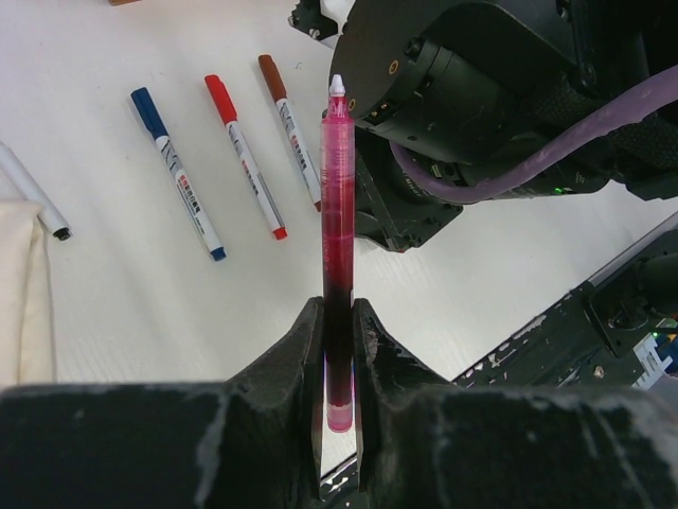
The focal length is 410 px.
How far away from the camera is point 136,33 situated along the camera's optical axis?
0.318 meters

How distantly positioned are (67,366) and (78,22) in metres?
0.248

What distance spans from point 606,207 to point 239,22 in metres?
0.435

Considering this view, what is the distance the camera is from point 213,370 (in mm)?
283

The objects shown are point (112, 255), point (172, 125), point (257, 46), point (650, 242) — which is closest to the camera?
point (112, 255)

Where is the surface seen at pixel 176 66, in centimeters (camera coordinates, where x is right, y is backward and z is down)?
(-13.4, -32.3, -14.8)

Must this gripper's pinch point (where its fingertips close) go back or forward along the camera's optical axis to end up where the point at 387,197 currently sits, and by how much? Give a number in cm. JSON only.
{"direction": "forward", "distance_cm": 8.9}

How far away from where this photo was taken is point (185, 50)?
1.080 feet

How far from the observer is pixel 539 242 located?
0.422 meters

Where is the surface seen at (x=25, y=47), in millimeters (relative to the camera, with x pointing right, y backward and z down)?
(-224, -287, -145)

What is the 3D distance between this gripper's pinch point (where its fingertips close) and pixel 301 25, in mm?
164

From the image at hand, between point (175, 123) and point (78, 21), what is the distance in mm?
101

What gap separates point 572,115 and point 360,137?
11.9 centimetres

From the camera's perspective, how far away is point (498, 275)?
39.2 centimetres

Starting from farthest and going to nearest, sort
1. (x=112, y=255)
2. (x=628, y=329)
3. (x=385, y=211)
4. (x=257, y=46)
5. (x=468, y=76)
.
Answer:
(x=628, y=329), (x=257, y=46), (x=112, y=255), (x=385, y=211), (x=468, y=76)

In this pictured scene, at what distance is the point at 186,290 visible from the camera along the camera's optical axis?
289 millimetres

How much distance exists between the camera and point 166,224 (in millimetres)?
294

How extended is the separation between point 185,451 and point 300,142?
32.5cm

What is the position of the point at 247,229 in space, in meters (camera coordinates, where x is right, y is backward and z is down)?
(-0.075, -0.314, -0.018)

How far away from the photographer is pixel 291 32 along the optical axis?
37.0 cm

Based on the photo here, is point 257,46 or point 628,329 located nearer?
point 257,46

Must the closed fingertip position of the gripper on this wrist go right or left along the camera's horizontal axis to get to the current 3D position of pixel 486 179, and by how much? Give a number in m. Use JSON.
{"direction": "right", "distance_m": 0.062}

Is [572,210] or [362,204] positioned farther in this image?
[572,210]

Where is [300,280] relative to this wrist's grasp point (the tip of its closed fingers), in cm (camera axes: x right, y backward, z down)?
(-3.3, -17.1, 0.1)

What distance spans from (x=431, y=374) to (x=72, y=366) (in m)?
0.258

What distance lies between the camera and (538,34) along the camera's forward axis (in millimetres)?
110

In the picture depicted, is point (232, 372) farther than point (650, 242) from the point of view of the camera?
No
